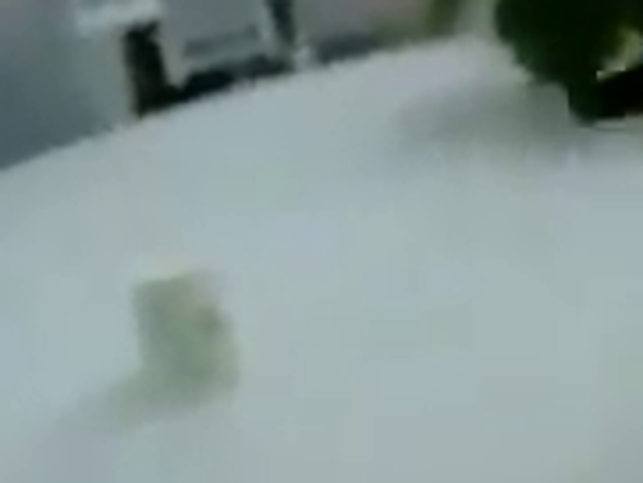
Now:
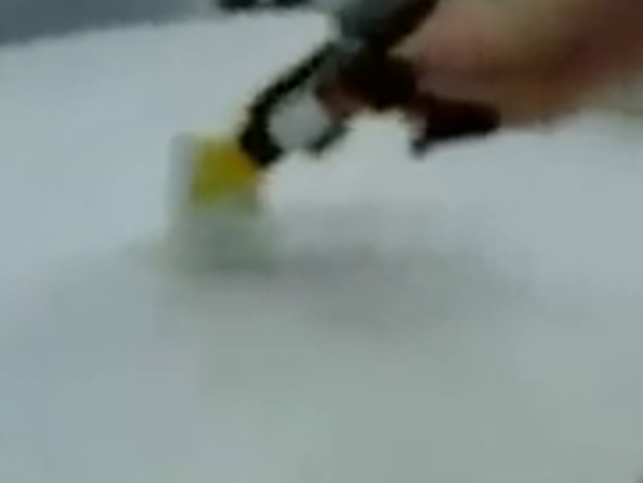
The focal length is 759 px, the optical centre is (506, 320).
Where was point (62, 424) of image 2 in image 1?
out of view
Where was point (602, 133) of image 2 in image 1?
[535, 168]
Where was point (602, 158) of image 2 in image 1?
[540, 196]
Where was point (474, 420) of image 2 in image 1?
out of view
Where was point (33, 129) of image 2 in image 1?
out of view
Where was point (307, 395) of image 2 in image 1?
out of view
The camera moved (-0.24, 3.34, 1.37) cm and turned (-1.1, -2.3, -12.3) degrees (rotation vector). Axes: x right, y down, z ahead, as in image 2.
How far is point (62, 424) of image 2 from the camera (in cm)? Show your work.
Match in image 1: out of view, so can't triangulate
Depth by eye ≈ 30.8 cm
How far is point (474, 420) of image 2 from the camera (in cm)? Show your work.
Match in image 1: out of view, so can't triangulate
Depth by eye ≈ 36.0 cm
